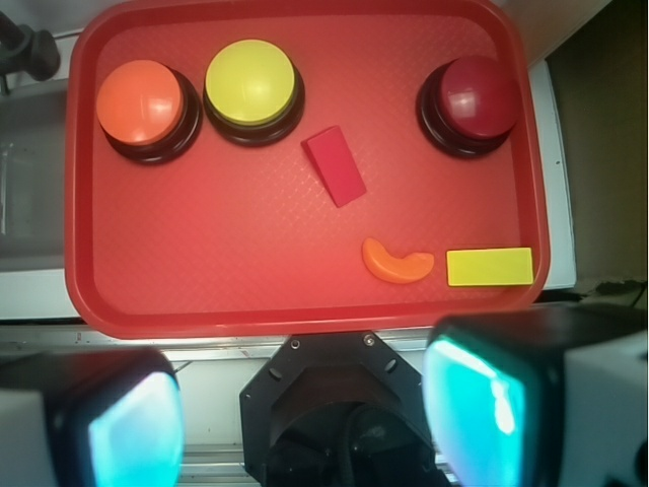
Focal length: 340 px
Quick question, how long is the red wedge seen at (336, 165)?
around 6 centimetres
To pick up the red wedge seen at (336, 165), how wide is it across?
About 3 centimetres.
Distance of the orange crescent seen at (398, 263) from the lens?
Depth: 28 centimetres.
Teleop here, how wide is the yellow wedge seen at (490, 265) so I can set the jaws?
I'd estimate 3 centimetres.
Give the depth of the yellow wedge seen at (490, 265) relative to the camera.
Somewhere near 28 centimetres.
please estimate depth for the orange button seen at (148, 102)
I'd estimate 26 centimetres.
